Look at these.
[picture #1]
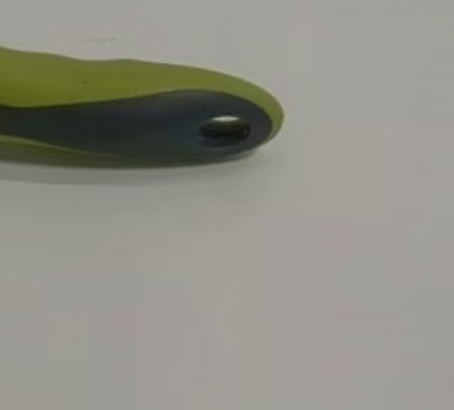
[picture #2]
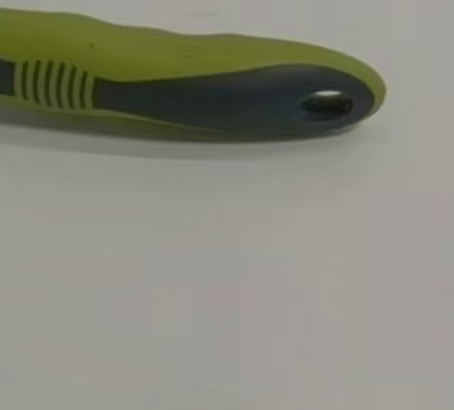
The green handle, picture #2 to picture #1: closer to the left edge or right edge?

left edge

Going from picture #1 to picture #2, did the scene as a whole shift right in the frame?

yes

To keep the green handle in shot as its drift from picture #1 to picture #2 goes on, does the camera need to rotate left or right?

right

